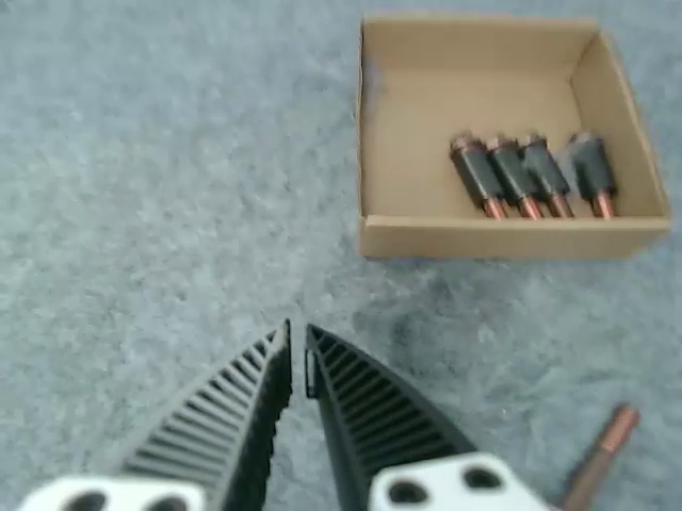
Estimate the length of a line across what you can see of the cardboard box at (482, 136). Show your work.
Physical size ~ 15.2 cm
Edge pixels: (358, 136), (645, 136)
Apparent size = 645 - 358 = 287 px
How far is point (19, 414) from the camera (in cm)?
22.2
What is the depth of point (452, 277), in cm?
24.8
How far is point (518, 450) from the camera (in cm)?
21.2
